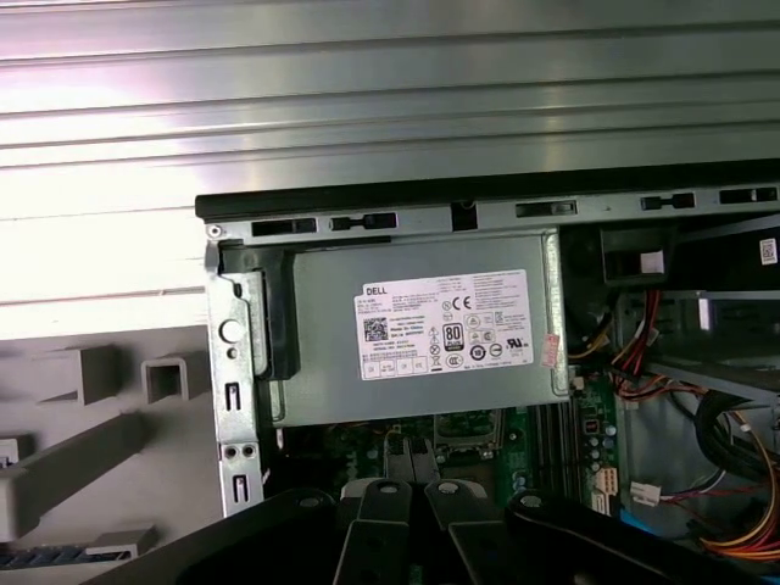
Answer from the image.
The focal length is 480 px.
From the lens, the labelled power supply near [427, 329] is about 21.5cm away.
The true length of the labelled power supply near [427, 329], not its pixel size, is 14.0cm.
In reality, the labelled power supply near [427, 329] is 9.1cm wide.
